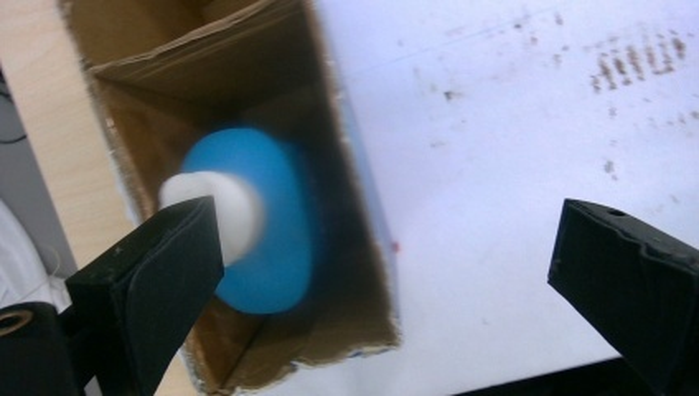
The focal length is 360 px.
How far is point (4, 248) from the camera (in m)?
1.059
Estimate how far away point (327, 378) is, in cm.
33.2
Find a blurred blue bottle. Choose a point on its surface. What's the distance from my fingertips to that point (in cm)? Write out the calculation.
Where the fingertips would meet: pixel (380, 222), depth ≈ 11.4 cm
Blurred blue bottle: pixel (256, 223), depth ≈ 11.5 cm
Ahead = object depth − fingertip depth = 11.5 − 11.4 = 0.1 cm
Right of the fingertips ≈ -4.0 cm
Down from the fingertips ≈ 0.1 cm
Straight-line distance = √(ahead² + right² + down²) = √(0.1² + (-4.0)² + 0.1²) = 4.0 cm
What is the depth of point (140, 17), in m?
0.195
